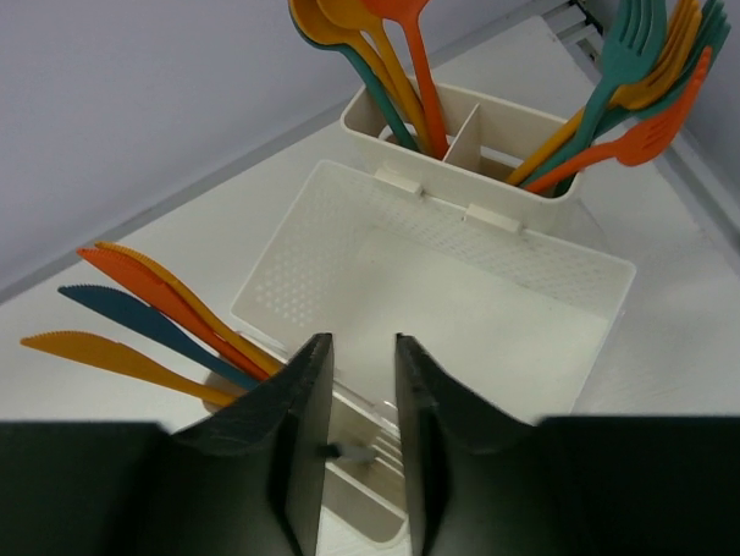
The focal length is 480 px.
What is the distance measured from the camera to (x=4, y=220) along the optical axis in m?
0.492

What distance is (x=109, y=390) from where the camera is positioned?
1.453ft

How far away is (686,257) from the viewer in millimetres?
311

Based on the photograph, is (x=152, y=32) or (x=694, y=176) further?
(x=152, y=32)

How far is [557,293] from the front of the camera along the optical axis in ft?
1.032

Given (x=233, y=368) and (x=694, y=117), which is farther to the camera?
(x=694, y=117)

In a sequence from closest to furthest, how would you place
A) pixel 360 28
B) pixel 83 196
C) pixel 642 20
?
pixel 642 20, pixel 360 28, pixel 83 196

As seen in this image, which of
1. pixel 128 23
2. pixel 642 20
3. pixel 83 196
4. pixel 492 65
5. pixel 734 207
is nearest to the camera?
pixel 642 20

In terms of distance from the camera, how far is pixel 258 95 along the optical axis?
17.93 inches

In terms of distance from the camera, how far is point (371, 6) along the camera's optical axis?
0.743 ft

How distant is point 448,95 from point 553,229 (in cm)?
9.0

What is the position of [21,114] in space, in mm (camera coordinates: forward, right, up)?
(402, -298, 140)

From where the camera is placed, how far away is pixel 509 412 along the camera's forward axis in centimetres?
31.3

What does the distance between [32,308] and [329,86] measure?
0.407 metres

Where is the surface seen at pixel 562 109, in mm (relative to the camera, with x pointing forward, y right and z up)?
(381, 152, 133)

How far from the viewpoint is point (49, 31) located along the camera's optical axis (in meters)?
0.355

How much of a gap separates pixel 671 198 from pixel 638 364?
0.389 ft

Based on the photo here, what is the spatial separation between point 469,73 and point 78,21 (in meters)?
0.317

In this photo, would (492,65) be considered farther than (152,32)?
Yes

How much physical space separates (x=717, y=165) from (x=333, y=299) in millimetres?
296

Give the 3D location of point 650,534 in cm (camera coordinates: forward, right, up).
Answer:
(2.9, 1.7, -1.5)

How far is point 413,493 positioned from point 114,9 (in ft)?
1.347

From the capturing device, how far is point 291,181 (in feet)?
1.490
